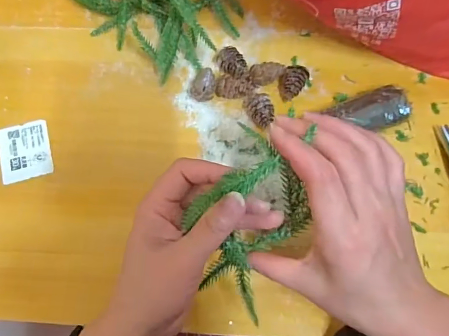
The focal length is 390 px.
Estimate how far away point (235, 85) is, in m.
0.37
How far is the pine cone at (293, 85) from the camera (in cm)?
38.0
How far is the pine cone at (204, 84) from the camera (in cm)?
38.6
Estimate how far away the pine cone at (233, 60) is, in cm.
38.9
